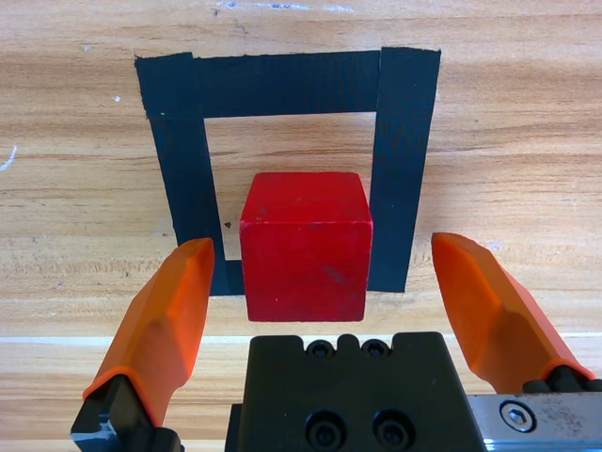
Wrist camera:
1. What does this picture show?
A robot gripper with orange fingers is positioned over a red cube that sits by a black tape outline on a wooden surface.
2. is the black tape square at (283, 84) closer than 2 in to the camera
no
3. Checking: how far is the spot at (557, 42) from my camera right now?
approximately 4.7 in
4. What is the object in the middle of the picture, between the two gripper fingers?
A red cube
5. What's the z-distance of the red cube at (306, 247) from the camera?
approximately 4.3 in
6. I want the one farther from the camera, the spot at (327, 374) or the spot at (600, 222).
the spot at (600, 222)
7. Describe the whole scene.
A gripper with two open orange fingers and a black body reaches in from the bottom of the view. Between its fingers is a red block, overlapping the near side of a square outline made of black tape. The surface underneath is light wood with visible grain and a few small marks.
